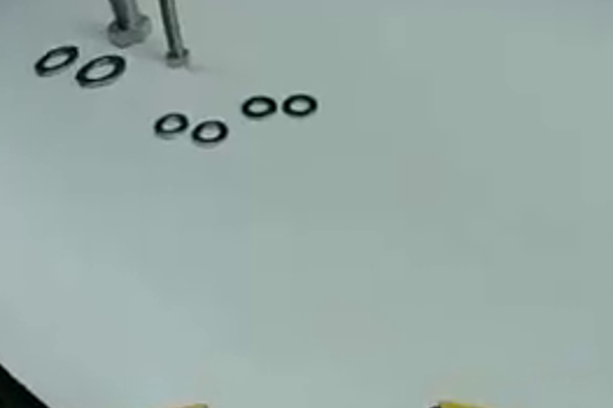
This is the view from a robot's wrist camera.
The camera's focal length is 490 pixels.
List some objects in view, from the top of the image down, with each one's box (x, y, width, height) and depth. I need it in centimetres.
1. black rubber ring: [35, 44, 44, 33]; 32.5 cm
2. black rubber ring: [77, 56, 49, 33]; 30.8 cm

